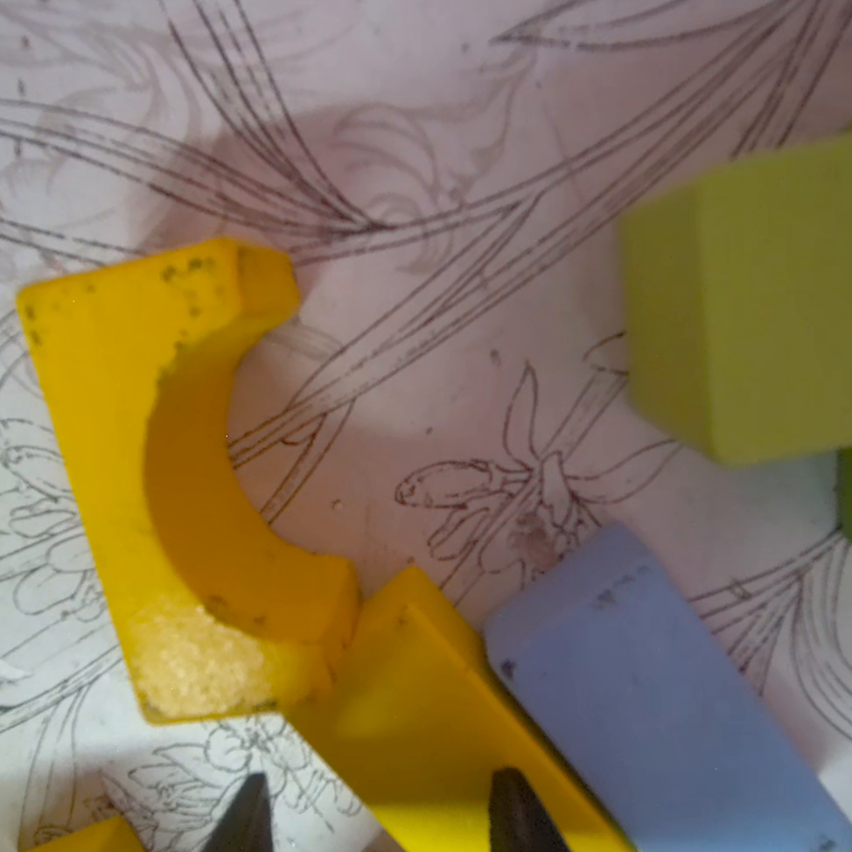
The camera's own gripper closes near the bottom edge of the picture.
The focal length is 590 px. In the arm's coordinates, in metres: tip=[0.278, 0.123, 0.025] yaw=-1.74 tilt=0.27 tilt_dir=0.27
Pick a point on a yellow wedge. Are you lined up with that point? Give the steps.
Yellow wedge: pixel (462, 740)
Spot straight below the gripper: (384, 792)
Offset right in the picture: about 0.012 m
Offset up in the picture: about 0.010 m
Picture right, in the arm's axes = (cos(yaw), sin(yaw)) = (cos(-1.74), sin(-1.74)) = (-0.168, -0.986)
Picture up, in the arm's axes = (-sin(yaw), cos(yaw)) = (0.986, -0.168)
Move = offset right * picture right + offset up * picture up = 0.012 * (-0.168, -0.986) + 0.010 * (0.986, -0.168) = (0.008, -0.014) m
Goal = tip + move = (0.278, 0.123) + (0.008, -0.014) = (0.286, 0.109) m
Distance to move = sqrt(0.008^2 + (-0.014)^2) = 0.016 m
Lined up (within 0.02 m)? 0.016 < 0.02, so yes
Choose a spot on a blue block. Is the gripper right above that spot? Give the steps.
Blue block: pixel (673, 730)
Spot straight below the gripper: (384, 792)
Offset right in the picture: about 0.044 m
Offset up in the picture: about 0.015 m
Picture right, in the arm's axes = (cos(yaw), sin(yaw)) = (cos(-1.74), sin(-1.74)) = (-0.168, -0.986)
Picture up, in the arm's axes = (-sin(yaw), cos(yaw)) = (0.986, -0.168)
Move = offset right * picture right + offset up * picture up = 0.044 * (-0.168, -0.986) + 0.015 * (0.986, -0.168) = (0.007, -0.046) m
Goal = tip + move = (0.278, 0.123) + (0.007, -0.046) = (0.285, 0.077) m
Distance to move = sqrt(0.007^2 + (-0.046)^2) = 0.047 m
Lined up (within 0.02 m)? 0.047 >= 0.02, so no
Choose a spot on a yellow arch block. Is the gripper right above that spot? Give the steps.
Yellow arch block: pixel (181, 486)
Spot straight below the gripper: (384, 792)
Offset right in the picture: about -0.029 m
Offset up in the picture: about 0.050 m
Picture right, in the arm's axes = (cos(yaw), sin(yaw)) = (cos(-1.74), sin(-1.74)) = (-0.168, -0.986)
Picture up, in the arm's axes = (-sin(yaw), cos(yaw)) = (0.986, -0.168)
Move = offset right * picture right + offset up * picture up = -0.029 * (-0.168, -0.986) + 0.050 * (0.986, -0.168) = (0.054, 0.020) m
Goal = tip + move = (0.278, 0.123) + (0.054, 0.020) = (0.332, 0.143) m
Distance to move = sqrt(0.054^2 + 0.020^2) = 0.058 m
Lined up (within 0.02 m)? 0.058 >= 0.02, so no
